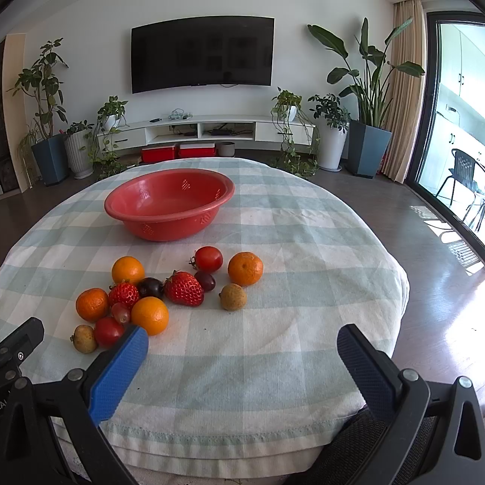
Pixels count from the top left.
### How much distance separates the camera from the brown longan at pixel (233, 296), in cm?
That's 21.8 centimetres.

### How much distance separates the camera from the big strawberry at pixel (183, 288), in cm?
That's 21.9 centimetres.

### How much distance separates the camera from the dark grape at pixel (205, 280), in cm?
That's 24.1 centimetres.

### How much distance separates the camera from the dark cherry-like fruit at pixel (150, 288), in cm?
That's 21.9 centimetres.

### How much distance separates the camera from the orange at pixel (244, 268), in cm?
That's 24.2 centimetres.

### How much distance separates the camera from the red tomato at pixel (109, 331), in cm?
That's 16.8 centimetres.

